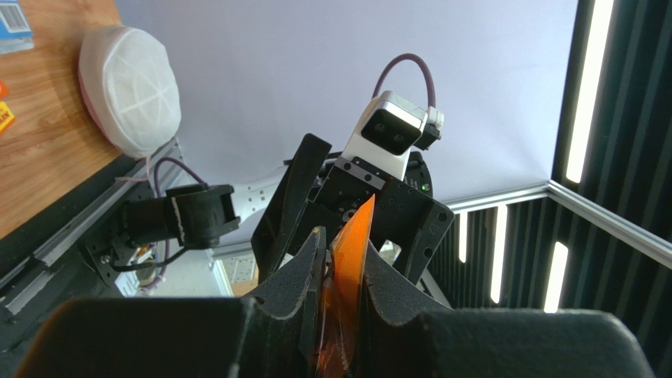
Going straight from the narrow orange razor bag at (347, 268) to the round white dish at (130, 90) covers 448mm.
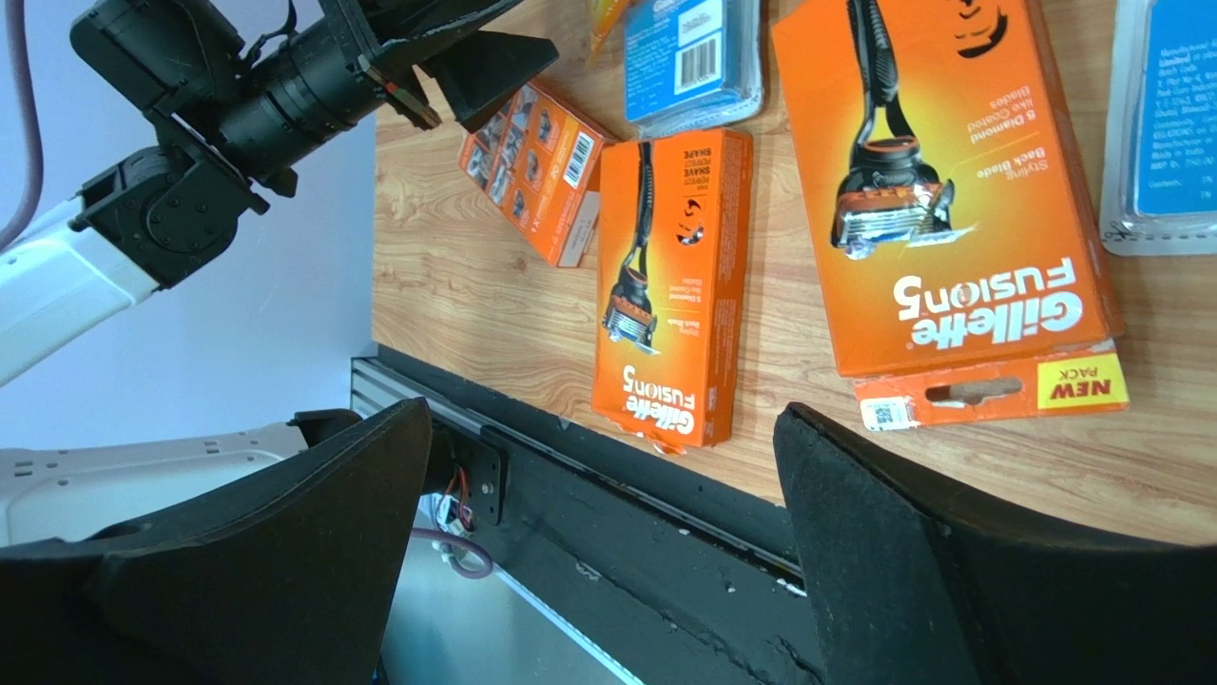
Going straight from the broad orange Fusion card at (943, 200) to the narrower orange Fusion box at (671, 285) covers 148mm.
